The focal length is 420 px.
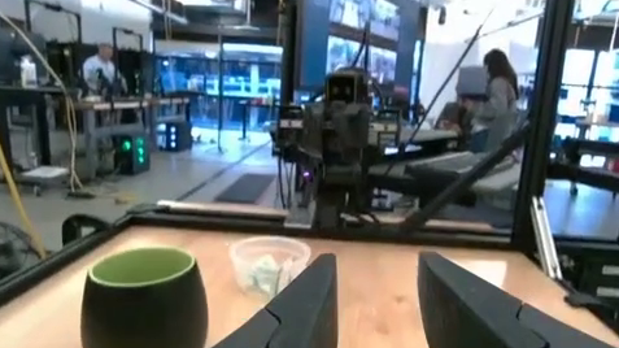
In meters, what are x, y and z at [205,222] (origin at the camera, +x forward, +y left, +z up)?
(0.785, 0.190, -0.090)

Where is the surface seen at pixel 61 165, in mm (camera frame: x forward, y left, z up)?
(4811, 2737, 89)

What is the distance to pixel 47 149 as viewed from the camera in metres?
4.64

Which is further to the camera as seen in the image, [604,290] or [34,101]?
[34,101]

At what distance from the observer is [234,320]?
1.574ft

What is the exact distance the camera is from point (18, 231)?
154.1 cm

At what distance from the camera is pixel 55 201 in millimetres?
3959

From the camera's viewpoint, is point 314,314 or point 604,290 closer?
point 314,314

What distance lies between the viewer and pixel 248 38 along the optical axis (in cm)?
586.5

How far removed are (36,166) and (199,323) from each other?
16.935ft

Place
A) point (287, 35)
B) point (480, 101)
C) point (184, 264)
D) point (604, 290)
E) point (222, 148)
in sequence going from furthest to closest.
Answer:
point (222, 148) → point (480, 101) → point (287, 35) → point (604, 290) → point (184, 264)

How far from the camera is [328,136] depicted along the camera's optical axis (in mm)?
623

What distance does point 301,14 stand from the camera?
1189mm

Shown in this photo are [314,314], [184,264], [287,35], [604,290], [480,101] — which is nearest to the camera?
[314,314]

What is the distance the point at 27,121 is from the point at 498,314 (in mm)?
5390

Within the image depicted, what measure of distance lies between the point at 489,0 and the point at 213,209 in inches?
195.85

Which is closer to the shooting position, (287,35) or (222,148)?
(287,35)

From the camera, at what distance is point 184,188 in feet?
15.41

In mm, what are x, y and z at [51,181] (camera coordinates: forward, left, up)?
(4375, 2595, -76)

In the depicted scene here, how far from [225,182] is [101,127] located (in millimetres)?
1564

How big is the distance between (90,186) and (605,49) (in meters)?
6.08

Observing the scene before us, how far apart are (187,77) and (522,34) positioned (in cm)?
425.3

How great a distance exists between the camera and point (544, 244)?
26.37 inches
